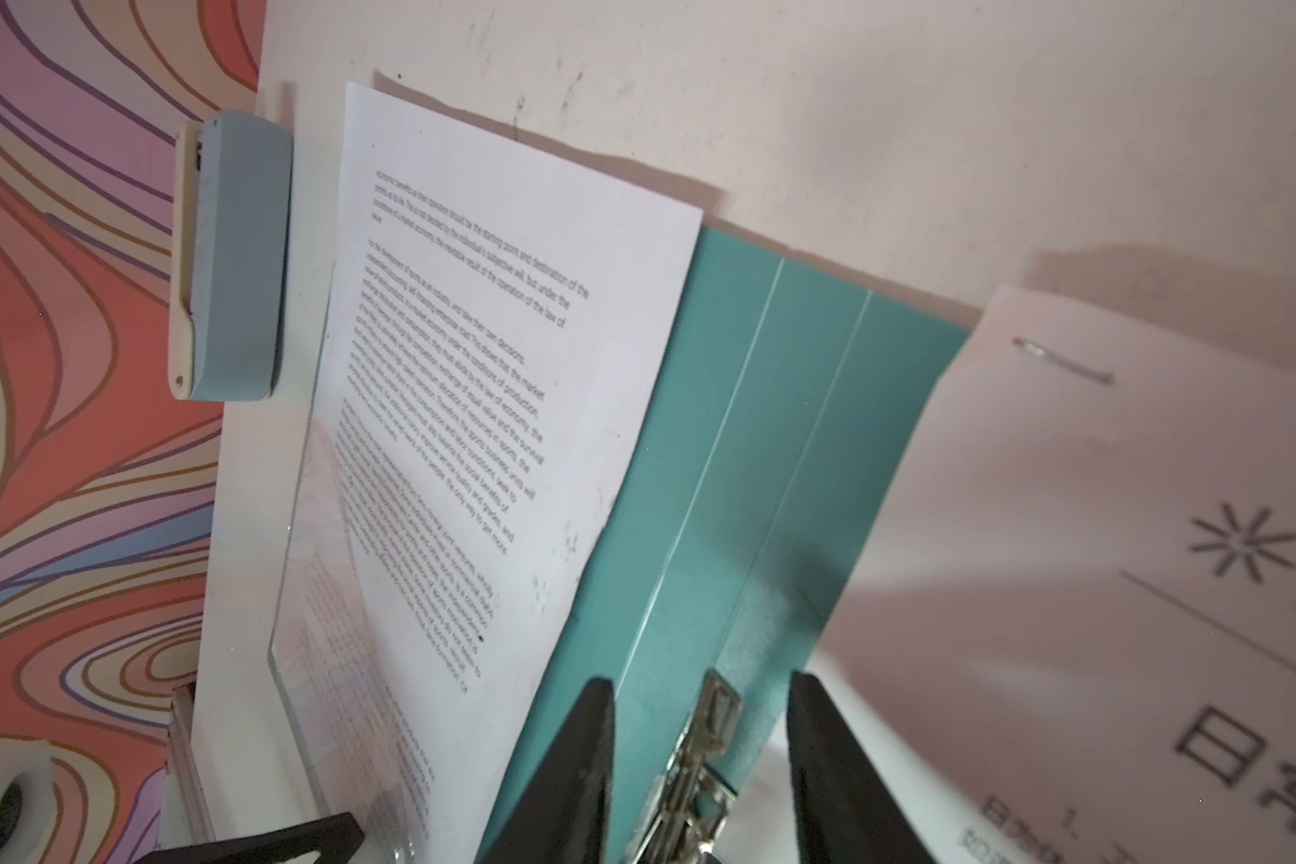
> Going from the bottom of the image toward the top, which do you get to later: the grey-blue stapler or the metal clip?
the grey-blue stapler
> If the gripper always grabs whichever remaining object is closest to the camera, would it grab the grey-blue stapler later than the metal clip?
yes
> Dragging the mouse pointer from the metal clip to the grey-blue stapler in this image, which way would it move, right or left?
left
> Which way would a fan aimed from the metal clip at the grey-blue stapler push the air, right or left as seen by the camera?
left
> When painting this scene from back to front, would the metal clip be painted before the grey-blue stapler?
no
